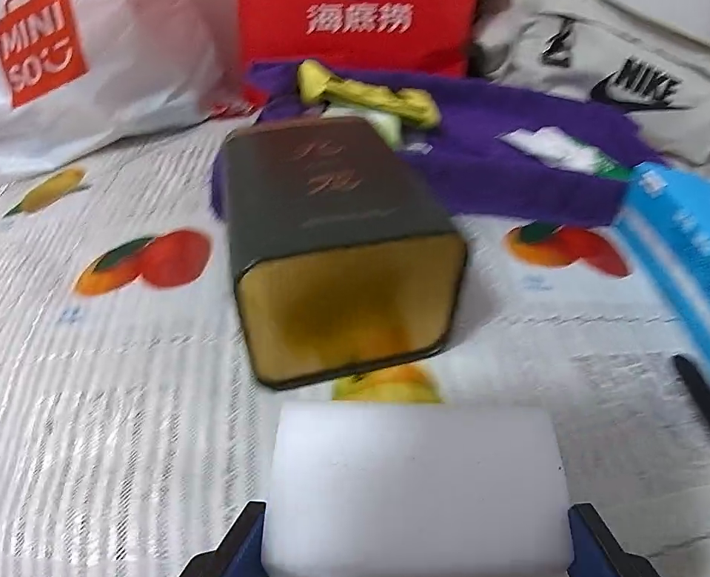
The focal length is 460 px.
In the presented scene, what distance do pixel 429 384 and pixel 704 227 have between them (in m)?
0.173

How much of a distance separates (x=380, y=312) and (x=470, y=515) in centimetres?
8.1

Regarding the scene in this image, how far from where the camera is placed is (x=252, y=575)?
8.6 centimetres

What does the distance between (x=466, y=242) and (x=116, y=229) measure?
225 mm

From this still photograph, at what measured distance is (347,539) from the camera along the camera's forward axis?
9.4cm

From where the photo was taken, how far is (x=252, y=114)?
1.353ft

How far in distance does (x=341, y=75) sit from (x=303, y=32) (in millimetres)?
62

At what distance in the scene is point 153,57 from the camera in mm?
326

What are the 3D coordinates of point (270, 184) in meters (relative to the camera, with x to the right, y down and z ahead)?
(-0.032, -0.040, 0.169)

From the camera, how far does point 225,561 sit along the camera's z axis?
0.080 metres

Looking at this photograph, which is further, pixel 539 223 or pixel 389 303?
pixel 539 223

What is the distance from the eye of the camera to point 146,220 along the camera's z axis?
27.2 centimetres

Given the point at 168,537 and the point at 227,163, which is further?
the point at 227,163

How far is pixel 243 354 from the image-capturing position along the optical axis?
187mm

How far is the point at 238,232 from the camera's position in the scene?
0.150m

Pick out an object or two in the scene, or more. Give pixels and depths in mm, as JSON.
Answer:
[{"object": "dark tin", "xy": [339, 239], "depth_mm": 141}, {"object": "white foam block", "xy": [415, 501], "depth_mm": 100}]

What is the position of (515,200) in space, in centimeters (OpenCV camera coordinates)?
(9.6, -5.8, 26.7)

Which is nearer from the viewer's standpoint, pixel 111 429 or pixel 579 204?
pixel 111 429
